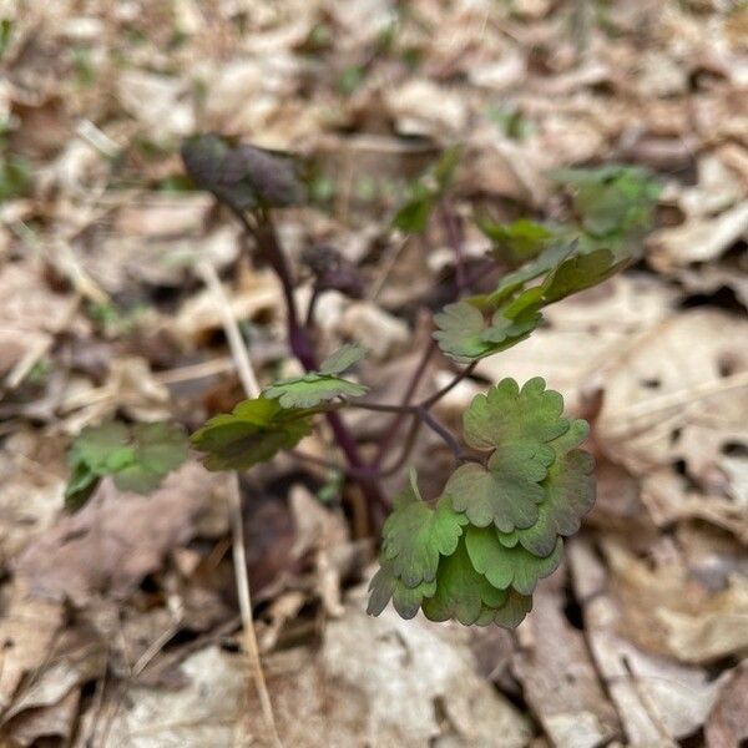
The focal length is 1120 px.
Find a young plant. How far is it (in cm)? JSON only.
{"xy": [498, 429], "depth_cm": 23.6}
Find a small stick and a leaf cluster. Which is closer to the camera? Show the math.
Small stick: pixel (236, 498), depth ~ 32.5 cm
Leaf cluster: pixel (490, 515), depth ~ 22.5 cm
Comparison: 22.5 < 32.5
Closer to the camera: leaf cluster
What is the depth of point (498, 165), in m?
0.451
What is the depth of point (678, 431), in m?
0.333
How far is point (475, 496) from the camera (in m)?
0.228
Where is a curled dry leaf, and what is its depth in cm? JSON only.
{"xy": [119, 537], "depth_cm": 31.0}
